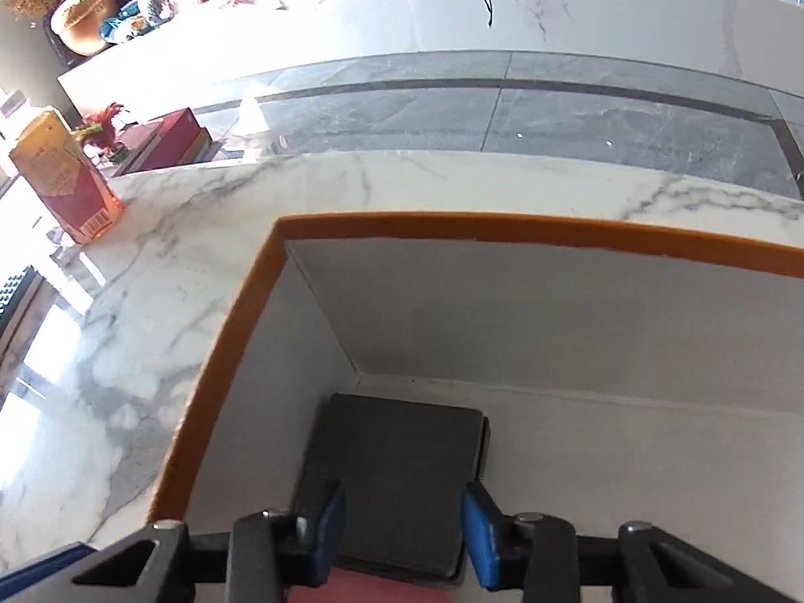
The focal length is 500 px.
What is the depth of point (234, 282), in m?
0.342
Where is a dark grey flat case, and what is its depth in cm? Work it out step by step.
Location: (400, 459)
Opposite edges: (368, 571), (403, 400)
Size in the image = sqrt((403 - 368)^2 + (571 - 400)^2) = 175 px
Actual size ≈ 7.5 cm
Depth = focal length * actual size / size in the image = 500 * 7.5 / 175 = 21.4 cm
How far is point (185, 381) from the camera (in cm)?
30.5
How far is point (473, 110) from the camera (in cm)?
110.9
